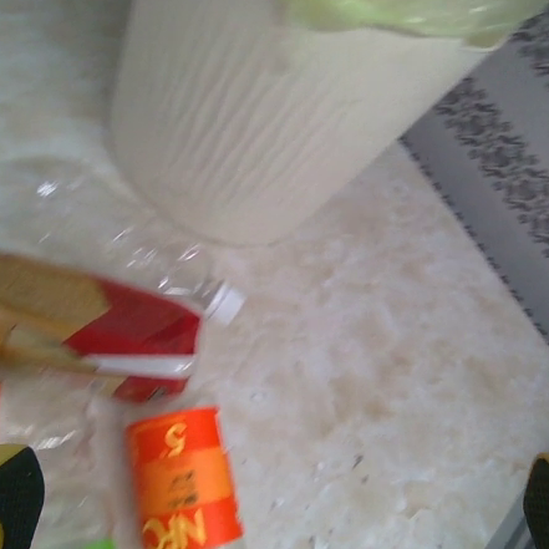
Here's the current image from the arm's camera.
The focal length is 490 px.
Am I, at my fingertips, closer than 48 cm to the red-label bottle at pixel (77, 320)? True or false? True
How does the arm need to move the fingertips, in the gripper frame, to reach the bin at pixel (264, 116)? Left 1.2 cm / up 3.6 cm / forward 26.4 cm
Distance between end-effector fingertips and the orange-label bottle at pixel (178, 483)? 19.4 cm
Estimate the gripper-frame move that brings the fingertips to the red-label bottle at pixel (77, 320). Left 11.6 cm / down 6.2 cm / forward 17.0 cm
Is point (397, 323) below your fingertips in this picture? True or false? False
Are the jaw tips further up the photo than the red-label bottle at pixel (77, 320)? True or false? False
